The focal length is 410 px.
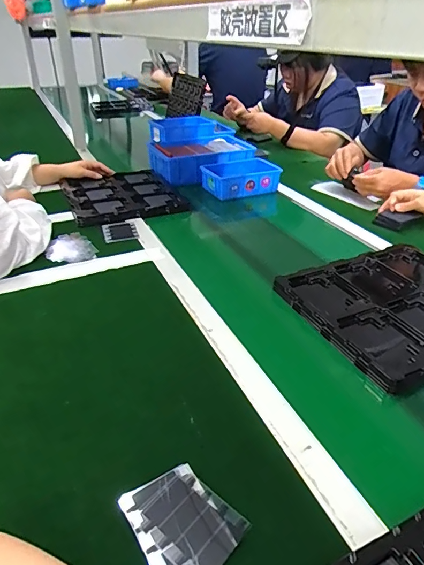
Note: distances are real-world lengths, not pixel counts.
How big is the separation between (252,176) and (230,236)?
0.954 ft

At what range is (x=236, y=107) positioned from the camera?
1.65 m

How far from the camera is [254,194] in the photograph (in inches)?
44.83

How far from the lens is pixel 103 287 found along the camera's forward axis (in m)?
0.73

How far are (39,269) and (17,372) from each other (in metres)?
0.27

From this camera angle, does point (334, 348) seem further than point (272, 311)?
No

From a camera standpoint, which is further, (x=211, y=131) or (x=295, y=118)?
(x=295, y=118)

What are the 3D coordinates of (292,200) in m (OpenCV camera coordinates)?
(0.229, -0.234, 1.175)

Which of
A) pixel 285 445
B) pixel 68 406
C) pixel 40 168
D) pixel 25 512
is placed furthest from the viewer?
pixel 40 168

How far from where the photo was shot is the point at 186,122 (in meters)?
1.37

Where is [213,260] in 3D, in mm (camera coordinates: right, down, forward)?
(3, -49, 929)

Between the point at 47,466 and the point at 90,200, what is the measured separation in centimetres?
72.0

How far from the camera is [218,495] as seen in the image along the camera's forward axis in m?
0.41

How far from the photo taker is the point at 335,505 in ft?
1.33

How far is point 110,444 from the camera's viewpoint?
466 mm

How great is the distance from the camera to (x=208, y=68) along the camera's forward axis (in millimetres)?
2059

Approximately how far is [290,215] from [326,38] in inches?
33.11

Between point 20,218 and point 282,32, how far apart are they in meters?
0.59

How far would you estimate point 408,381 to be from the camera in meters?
0.54

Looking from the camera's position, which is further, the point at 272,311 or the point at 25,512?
the point at 272,311

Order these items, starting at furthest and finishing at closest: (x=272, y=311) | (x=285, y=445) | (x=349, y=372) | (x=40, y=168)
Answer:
(x=40, y=168), (x=272, y=311), (x=349, y=372), (x=285, y=445)

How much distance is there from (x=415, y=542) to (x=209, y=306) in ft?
1.37

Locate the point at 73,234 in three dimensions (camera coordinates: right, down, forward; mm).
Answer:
(-301, -104, 896)
